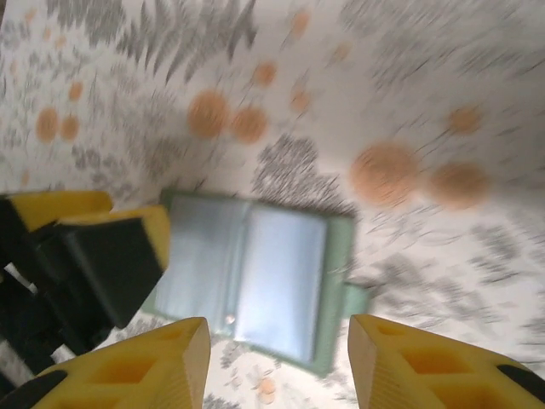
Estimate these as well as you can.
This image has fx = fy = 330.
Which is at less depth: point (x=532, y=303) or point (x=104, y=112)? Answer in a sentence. Point (x=532, y=303) sits closer.
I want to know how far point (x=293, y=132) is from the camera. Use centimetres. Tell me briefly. Depth: 23.5 centimeters.
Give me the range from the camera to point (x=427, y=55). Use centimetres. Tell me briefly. About 20.1 centimeters from the camera.
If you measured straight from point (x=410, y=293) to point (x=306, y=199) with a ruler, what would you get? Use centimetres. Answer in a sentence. I'd say 8.7 centimeters.
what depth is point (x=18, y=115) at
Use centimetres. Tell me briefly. Depth: 38.6 centimeters.
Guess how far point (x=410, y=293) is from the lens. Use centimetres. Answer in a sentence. It's about 19.7 centimeters away.
